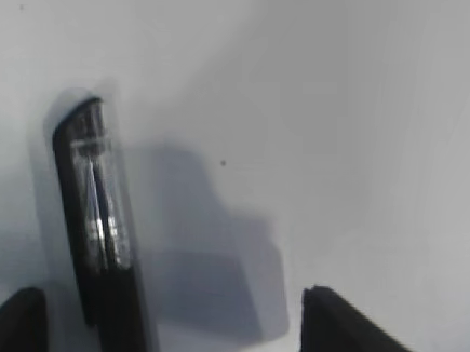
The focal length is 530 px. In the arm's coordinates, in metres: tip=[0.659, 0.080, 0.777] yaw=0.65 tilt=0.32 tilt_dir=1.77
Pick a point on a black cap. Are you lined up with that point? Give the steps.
Black cap: pixel (102, 267)
Spot straight below the gripper: (172, 318)
Error right in the image ≈ -0.016 m
Error up in the image ≈ 0.015 m
Image right, in the arm's axes = (cos(yaw), sin(yaw)) = (cos(0.65), sin(0.65)) = (0.796, 0.605)
Image up, in the arm's axes = (-sin(yaw), cos(yaw)) = (-0.605, 0.796)
Move = error right · image right + error up · image up = -0.016 · (0.796, 0.605) + 0.015 · (-0.605, 0.796) = (-0.022, 0.002) m
Goal = tip + move = (0.659, 0.080) + (-0.022, 0.002) = (0.637, 0.082) m
Distance to move = √((-0.022)² + 0.002²) = 0.022 m
Lined up (within 0.02 m)? 0.022 ≥ 0.02, so no
